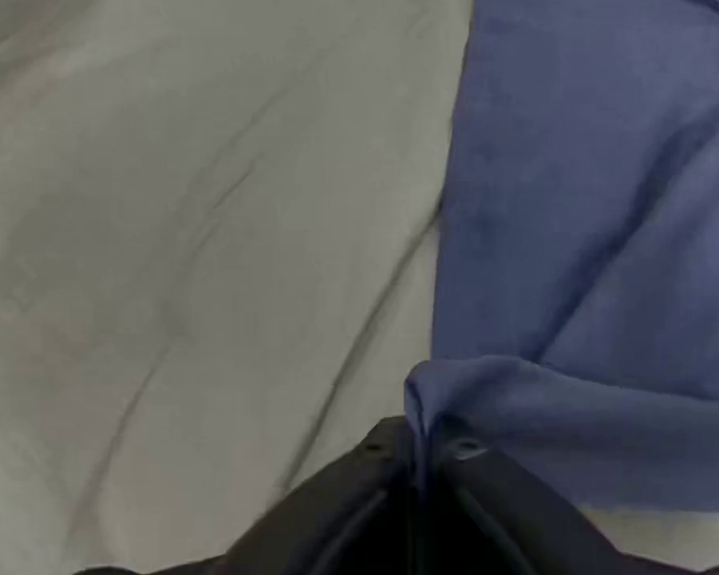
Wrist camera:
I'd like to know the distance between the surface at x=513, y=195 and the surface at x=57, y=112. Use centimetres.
Estimated: 22.8 centimetres.
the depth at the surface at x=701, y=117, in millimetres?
Around 202 millimetres.
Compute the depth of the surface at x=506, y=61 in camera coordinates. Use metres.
Approximately 0.212 metres.
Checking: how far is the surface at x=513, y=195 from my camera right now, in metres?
Around 0.176 metres.
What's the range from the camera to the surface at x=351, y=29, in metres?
Looks like 0.219 metres.
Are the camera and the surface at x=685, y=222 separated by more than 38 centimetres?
Nope
